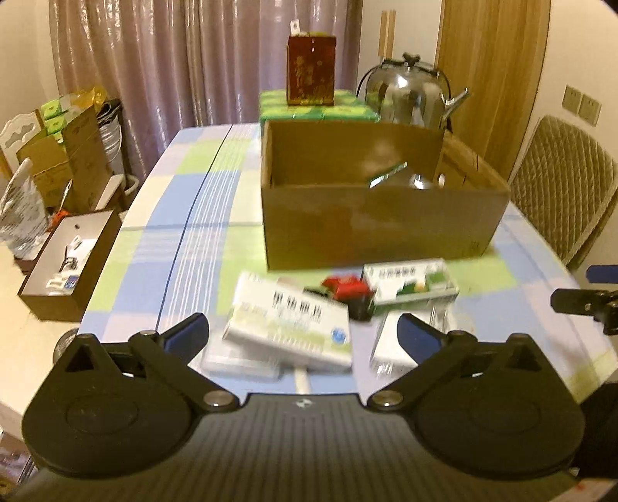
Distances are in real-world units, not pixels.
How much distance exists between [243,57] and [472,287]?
1.501 metres

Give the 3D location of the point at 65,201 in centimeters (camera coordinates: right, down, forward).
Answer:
(-93.1, -17.5, 82.3)

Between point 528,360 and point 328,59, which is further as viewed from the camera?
point 328,59

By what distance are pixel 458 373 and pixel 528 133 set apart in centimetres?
123.8

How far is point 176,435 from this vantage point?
0.045m

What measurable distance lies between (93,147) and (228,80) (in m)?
0.783

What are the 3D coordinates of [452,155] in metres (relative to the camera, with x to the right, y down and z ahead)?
(0.264, -0.162, 0.446)

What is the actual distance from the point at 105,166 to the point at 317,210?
1.341m

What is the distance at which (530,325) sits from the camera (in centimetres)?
30.1

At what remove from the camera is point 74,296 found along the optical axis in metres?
0.503

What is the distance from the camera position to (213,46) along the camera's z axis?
117.7cm

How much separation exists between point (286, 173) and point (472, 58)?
0.751 meters

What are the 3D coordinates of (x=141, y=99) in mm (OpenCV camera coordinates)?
(-923, -833, 1279)

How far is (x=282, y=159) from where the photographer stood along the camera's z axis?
48.4cm

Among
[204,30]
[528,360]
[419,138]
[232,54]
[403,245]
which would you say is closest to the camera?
[528,360]

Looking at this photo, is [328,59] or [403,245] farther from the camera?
[328,59]

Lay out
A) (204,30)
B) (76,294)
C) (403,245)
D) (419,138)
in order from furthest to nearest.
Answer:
(204,30) > (76,294) > (419,138) > (403,245)

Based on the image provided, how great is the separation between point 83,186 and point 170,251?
0.902 m

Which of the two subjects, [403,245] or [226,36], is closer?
[403,245]

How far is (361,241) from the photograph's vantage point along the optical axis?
0.347 meters

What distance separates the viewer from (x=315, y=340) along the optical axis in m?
0.254

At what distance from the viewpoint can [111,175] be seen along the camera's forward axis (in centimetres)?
121.0

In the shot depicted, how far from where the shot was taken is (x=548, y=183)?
2.355 ft
